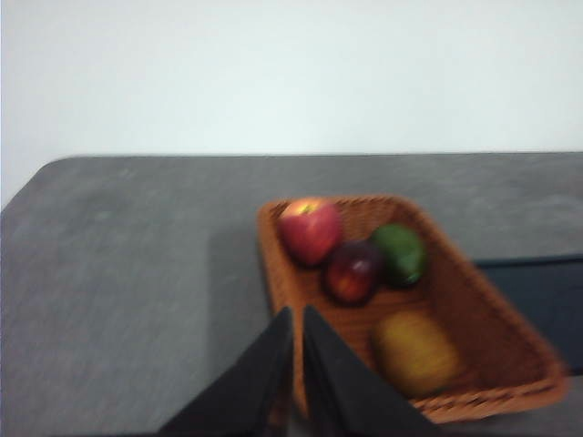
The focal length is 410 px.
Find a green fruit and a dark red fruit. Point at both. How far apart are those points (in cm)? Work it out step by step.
Green fruit: at (402, 246), depth ≈ 42.2 cm
Dark red fruit: at (352, 270), depth ≈ 38.6 cm
Gap in the image plane ≈ 5.9 cm
Depth gap = 42.2 − 38.6 = 3.6 cm
Straight-line distance = √(gap in the image plane² + depth gap²) = √(5.9² + 3.6²) = 6.9 cm
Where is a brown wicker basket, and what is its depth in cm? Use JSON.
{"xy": [515, 372], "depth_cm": 31.7}
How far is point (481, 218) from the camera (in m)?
0.609
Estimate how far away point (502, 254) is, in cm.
53.0
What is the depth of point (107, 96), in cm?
67.1
